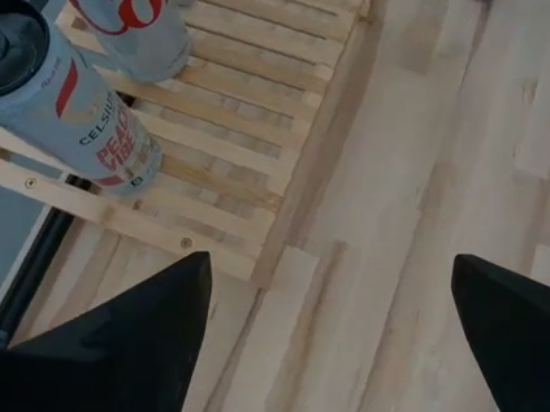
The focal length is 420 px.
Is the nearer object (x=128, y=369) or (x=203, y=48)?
(x=128, y=369)

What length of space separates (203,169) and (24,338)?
0.314 m

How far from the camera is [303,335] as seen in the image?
46.4 centimetres

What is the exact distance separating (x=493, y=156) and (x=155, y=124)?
393 millimetres

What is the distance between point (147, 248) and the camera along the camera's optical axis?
0.499 m

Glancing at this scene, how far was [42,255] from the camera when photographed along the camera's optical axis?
1.626 ft

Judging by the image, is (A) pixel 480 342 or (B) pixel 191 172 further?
(B) pixel 191 172

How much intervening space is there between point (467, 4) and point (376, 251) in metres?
0.365

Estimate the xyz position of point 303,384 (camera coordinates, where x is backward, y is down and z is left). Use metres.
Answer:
(-0.452, 0.192, -0.031)

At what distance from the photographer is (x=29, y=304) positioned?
492 mm

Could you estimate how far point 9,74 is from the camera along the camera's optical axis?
19.7cm

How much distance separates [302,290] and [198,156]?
20.9 centimetres

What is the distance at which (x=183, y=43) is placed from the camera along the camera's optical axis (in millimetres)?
343

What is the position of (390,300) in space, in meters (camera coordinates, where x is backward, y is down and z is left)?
(-0.466, 0.107, -0.131)

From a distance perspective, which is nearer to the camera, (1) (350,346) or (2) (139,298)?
(2) (139,298)

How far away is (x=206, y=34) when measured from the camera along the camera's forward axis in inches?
14.65

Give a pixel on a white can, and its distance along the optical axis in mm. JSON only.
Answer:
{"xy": [48, 102], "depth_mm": 208}

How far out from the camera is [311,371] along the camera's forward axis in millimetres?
454
